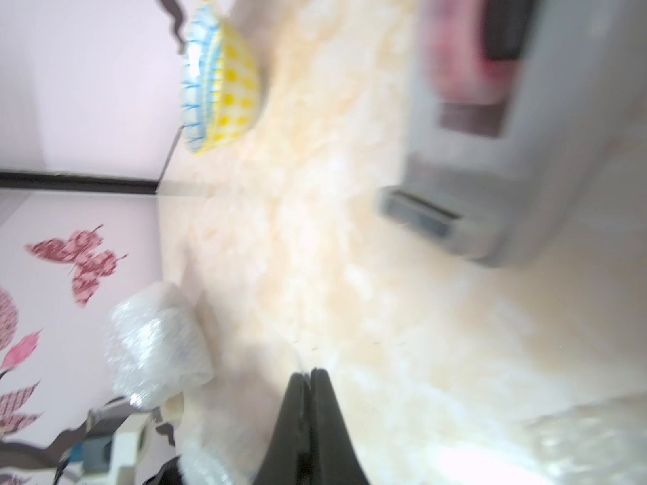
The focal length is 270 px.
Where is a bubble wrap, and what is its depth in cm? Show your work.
Position in the image: (157, 354)
Edges: (127, 298), (174, 395)
Apparent size = sqrt((174 - 127)^2 + (395 - 298)^2) = 108 px
True size: about 15.4 cm
Distance = focal length * true size / apparent size = 270 * 15.4 / 108 = 38.5 cm
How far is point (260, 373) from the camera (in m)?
0.289
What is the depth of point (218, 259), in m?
0.388
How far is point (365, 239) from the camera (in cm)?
17.2
